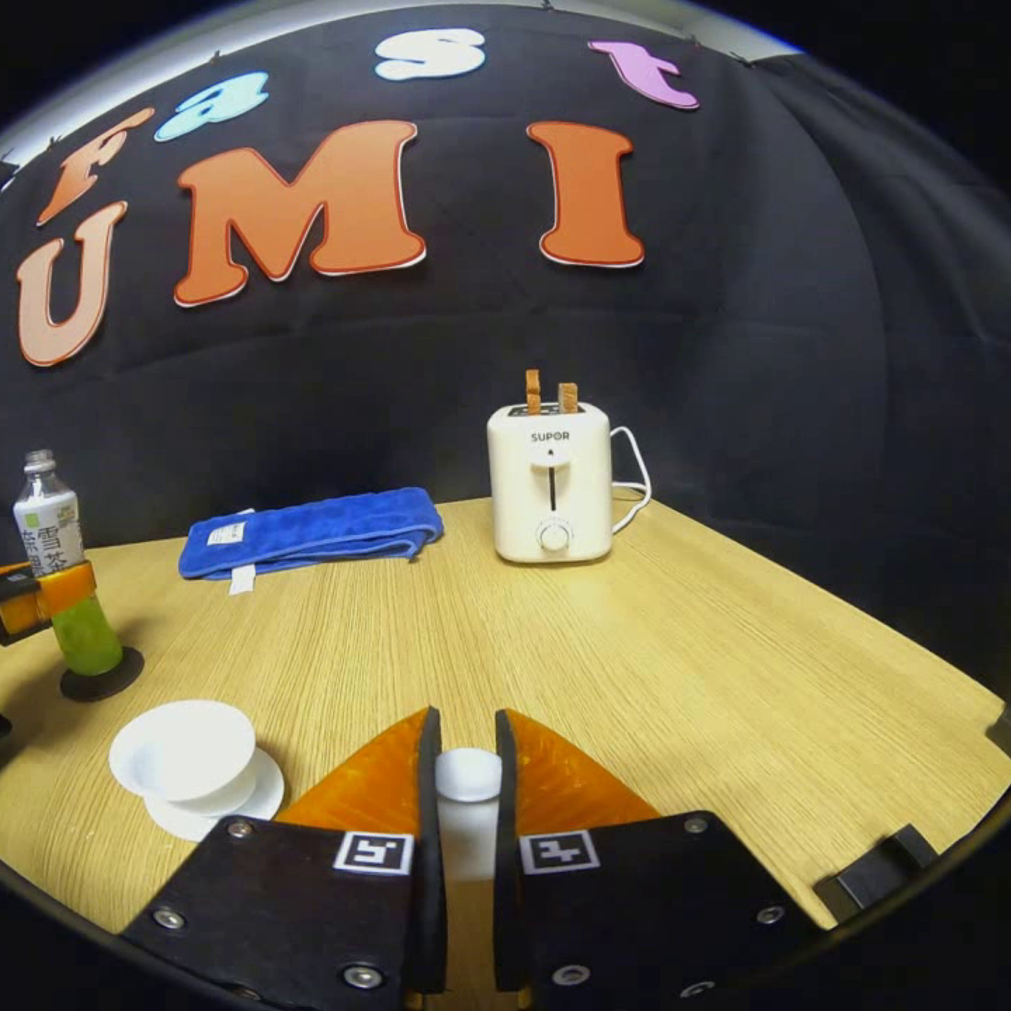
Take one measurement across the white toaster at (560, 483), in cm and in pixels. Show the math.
True size: about 12.6 cm
Edge pixels: (490, 483), (611, 483)
Size in the image = 611 - 490 = 121 px
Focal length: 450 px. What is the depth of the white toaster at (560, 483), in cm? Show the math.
Distance = focal length * true size / size in the image = 450 * 12.6 / 121 = 46.9 cm
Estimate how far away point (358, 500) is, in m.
0.692
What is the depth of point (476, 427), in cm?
67.6
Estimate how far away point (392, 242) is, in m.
0.536
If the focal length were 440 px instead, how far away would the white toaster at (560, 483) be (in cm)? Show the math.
Distance = focal length * true size / size in the image = 440 * 12.6 / 121 = 45.8 cm
